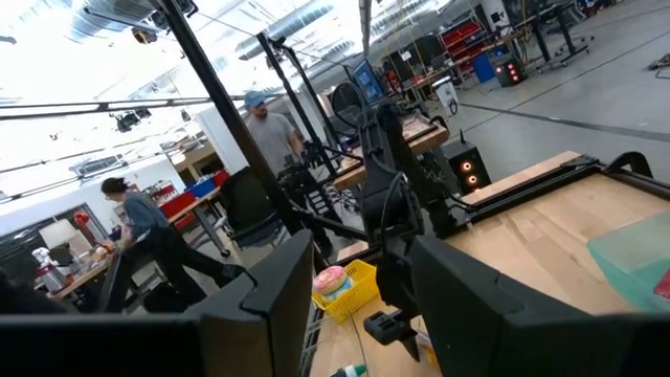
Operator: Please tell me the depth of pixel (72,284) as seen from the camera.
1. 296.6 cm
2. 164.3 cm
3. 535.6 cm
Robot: 1
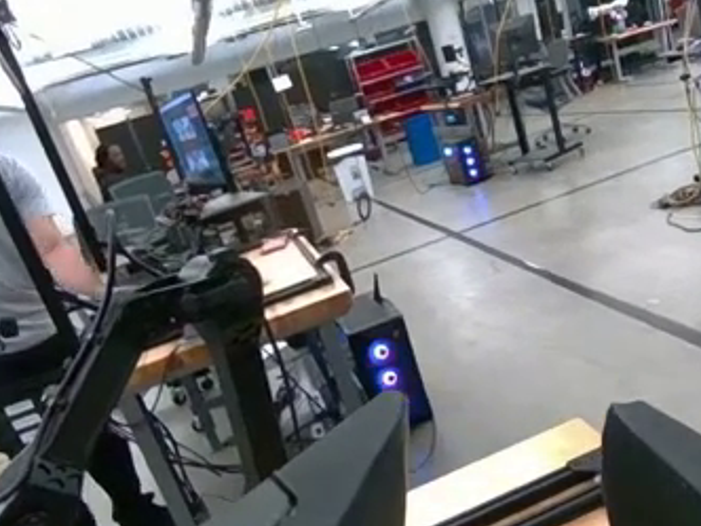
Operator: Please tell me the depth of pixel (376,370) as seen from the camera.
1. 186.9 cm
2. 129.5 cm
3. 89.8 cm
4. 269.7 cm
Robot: 4
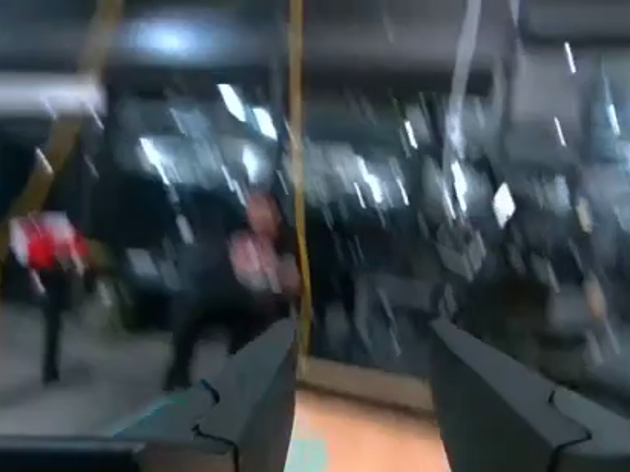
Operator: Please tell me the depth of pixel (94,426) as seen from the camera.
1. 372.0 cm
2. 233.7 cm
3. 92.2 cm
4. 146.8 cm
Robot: 2
